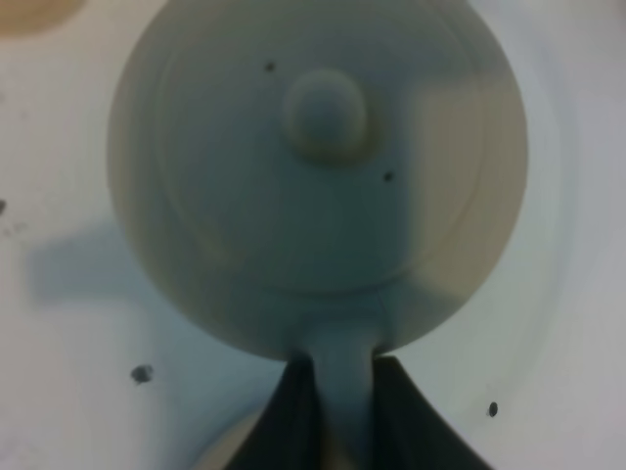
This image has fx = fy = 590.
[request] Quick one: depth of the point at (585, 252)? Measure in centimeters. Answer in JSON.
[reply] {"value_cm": 36.5}
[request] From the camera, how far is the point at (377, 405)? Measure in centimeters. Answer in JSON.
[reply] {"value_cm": 9.9}
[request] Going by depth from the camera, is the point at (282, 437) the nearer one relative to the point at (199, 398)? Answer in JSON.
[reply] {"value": true}
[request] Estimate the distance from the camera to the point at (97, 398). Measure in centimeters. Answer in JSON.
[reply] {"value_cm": 23.0}
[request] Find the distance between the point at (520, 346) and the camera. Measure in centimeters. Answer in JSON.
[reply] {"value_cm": 34.5}
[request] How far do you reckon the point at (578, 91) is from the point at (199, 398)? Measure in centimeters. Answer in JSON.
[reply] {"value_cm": 27.0}
